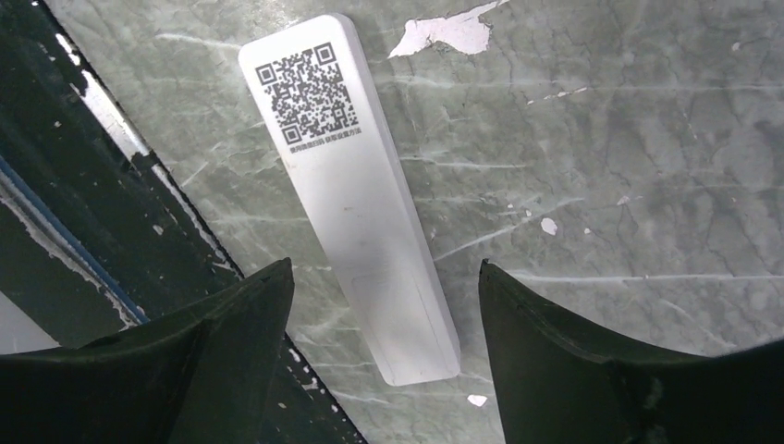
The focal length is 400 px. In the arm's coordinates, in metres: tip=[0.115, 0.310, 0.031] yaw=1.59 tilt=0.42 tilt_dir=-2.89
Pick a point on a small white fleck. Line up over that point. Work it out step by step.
Small white fleck: pixel (477, 400)
Spot straight below the gripper: (384, 268)
Gap right in the picture ≈ 0.044 m
Gap up in the picture ≈ -0.095 m
Picture right, in the arm's axes = (cos(yaw), sin(yaw)) = (cos(1.59), sin(1.59)) = (-0.019, 1.000)
Picture up, in the arm's axes = (-sin(yaw), cos(yaw)) = (-1.000, -0.019)
Move = gap right × picture right + gap up × picture up = 0.044 × (-0.019, 1.000) + (-0.095) × (-1.000, -0.019) = (0.094, 0.046) m
Target = tip + move = (0.115, 0.310) + (0.094, 0.046) = (0.209, 0.356) m
Length of the move = √(0.094² + 0.046²) = 0.105 m
Lined up already (within 0.02 m)? 0.105 ≥ 0.02, so no
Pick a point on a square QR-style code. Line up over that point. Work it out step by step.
Square QR-style code: pixel (303, 83)
Spot straight below the gripper: (384, 268)
Gap right in the picture ≈ -0.024 m
Gap up in the picture ≈ 0.066 m
Picture right, in the arm's axes = (cos(yaw), sin(yaw)) = (cos(1.59), sin(1.59)) = (-0.019, 1.000)
Picture up, in the arm's axes = (-sin(yaw), cos(yaw)) = (-1.000, -0.019)
Move = gap right × picture right + gap up × picture up = -0.024 × (-0.019, 1.000) + 0.066 × (-1.000, -0.019) = (-0.066, -0.025) m
Target = tip + move = (0.115, 0.310) + (-0.066, -0.025) = (0.049, 0.285) m
Length of the move = √((-0.066)² + (-0.025)²) = 0.071 m
Lined up already (within 0.02 m)? 0.071 ≥ 0.02, so no
